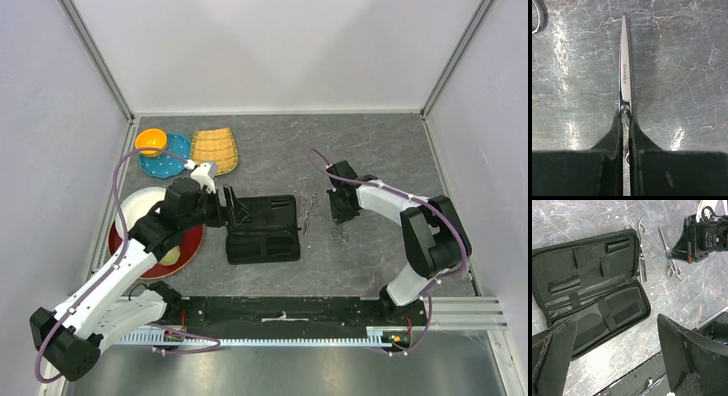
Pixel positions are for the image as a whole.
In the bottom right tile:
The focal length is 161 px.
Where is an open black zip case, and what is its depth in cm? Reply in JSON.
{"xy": [588, 278], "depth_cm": 31.3}
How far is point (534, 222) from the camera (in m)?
0.287
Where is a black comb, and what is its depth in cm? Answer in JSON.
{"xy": [621, 299], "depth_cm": 35.7}
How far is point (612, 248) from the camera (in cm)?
30.8
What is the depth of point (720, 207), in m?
0.593
